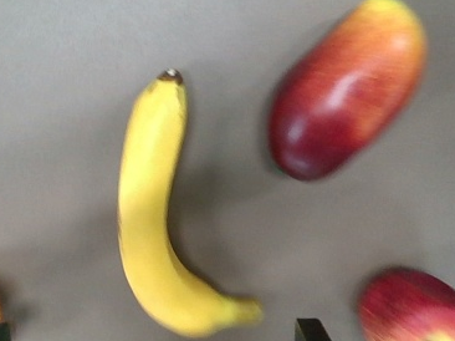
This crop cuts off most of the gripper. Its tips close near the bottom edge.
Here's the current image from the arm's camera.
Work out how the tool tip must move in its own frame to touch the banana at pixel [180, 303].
Right by 6 mm, down by 55 mm and forward by 157 mm
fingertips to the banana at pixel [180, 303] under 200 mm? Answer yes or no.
Yes
